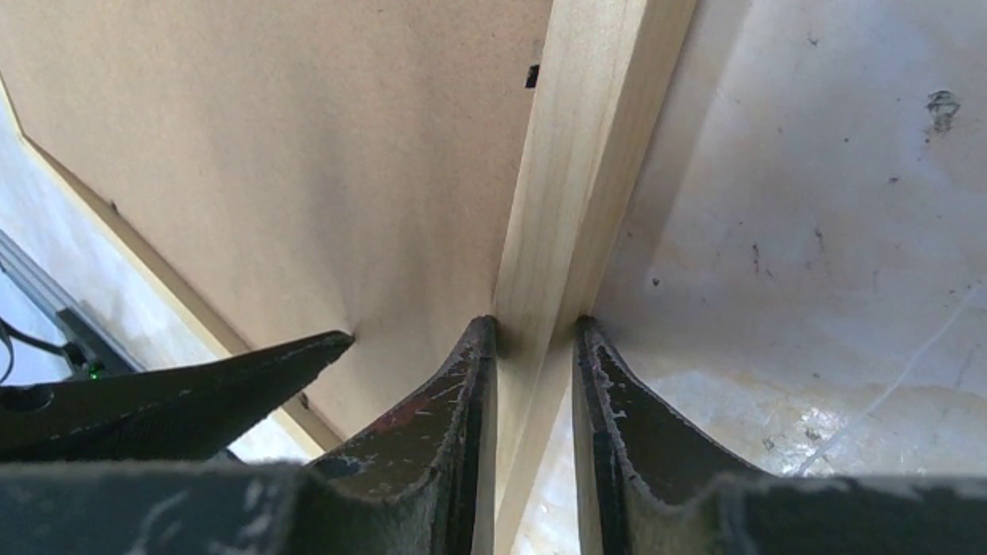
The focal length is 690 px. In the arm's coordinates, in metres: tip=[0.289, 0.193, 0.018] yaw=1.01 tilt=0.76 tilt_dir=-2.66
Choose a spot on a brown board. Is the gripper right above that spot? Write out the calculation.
Brown board: at (263, 15)
Spot straight below the gripper: (541, 333)
Offset right in the picture ≈ -0.088 m
Offset up in the picture ≈ 0.055 m
Picture right, in the arm's axes = (cos(yaw), sin(yaw)) = (cos(1.01), sin(1.01)) = (0.532, 0.847)
Picture up, in the arm's axes = (-sin(yaw), cos(yaw)) = (-0.847, 0.532)
Move = offset right · picture right + offset up · picture up = -0.088 · (0.532, 0.847) + 0.055 · (-0.847, 0.532) = (-0.093, -0.045) m
Goal = tip + move = (0.289, 0.193) + (-0.093, -0.045) = (0.196, 0.148) m
Length of the move = √((-0.093)² + (-0.045)²) = 0.103 m
Lined up (within 0.02 m)? 0.103 ≥ 0.02, so no
